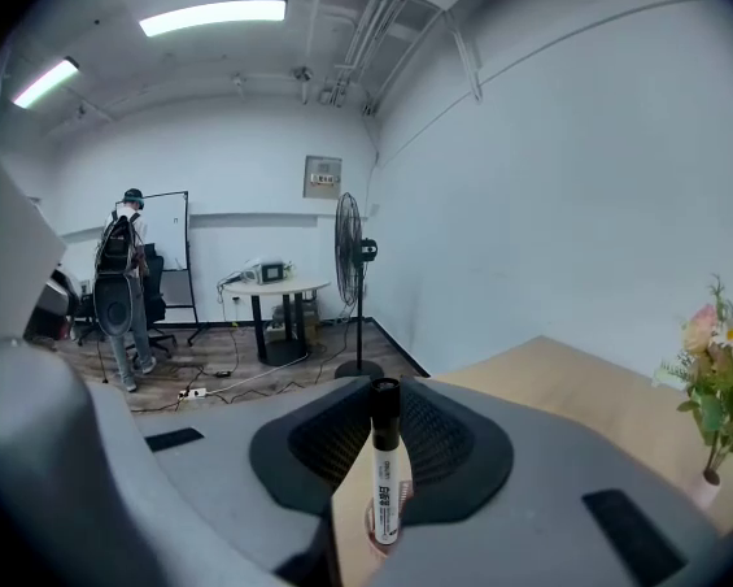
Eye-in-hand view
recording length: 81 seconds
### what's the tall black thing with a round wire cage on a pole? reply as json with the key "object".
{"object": "standing fan"}

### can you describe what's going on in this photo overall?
it's a wide, fisheye view of a room with pale walls, seen from a gripper that has a marker between its jaws. a person wearing a backpack stands on the left near a whiteboard, with a round table and a standing fan further back. there's a wooden table with flowers on the right.

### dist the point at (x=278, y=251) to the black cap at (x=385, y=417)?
2628mm

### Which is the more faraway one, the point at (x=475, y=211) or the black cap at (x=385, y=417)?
the point at (x=475, y=211)

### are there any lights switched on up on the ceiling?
yes, there are bright lights on up there.

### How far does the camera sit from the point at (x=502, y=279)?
842mm

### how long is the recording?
81 seconds

